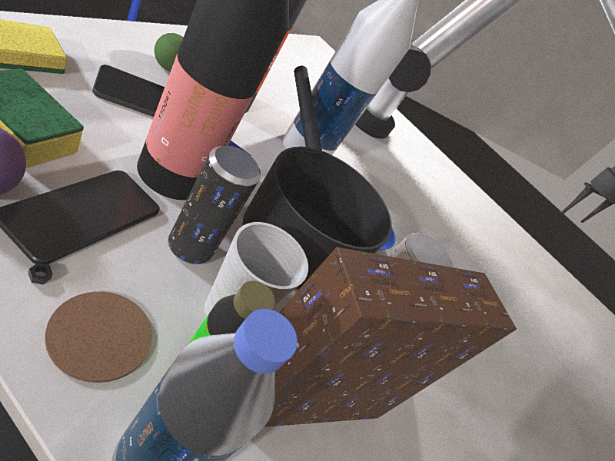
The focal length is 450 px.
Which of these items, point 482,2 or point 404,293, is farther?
point 482,2

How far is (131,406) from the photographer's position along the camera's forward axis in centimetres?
36.6

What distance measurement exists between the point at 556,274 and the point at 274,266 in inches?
30.85

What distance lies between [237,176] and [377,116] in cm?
60.5

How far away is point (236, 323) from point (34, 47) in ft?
1.501

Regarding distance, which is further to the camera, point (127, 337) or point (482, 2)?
point (482, 2)

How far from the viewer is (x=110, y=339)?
1.275 ft

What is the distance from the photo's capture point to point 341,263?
0.307 metres

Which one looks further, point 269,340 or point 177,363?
point 177,363

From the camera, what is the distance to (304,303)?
0.339 metres

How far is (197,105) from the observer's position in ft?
1.493

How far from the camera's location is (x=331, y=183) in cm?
63.8

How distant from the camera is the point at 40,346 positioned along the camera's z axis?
0.360 m

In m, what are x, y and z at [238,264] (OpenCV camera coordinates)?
(-0.060, 0.030, 0.389)

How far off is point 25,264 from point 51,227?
44 millimetres

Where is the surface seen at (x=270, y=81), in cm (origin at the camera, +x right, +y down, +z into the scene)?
(-7.2, -29.3, 88.2)

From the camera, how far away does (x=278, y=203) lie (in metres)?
0.501
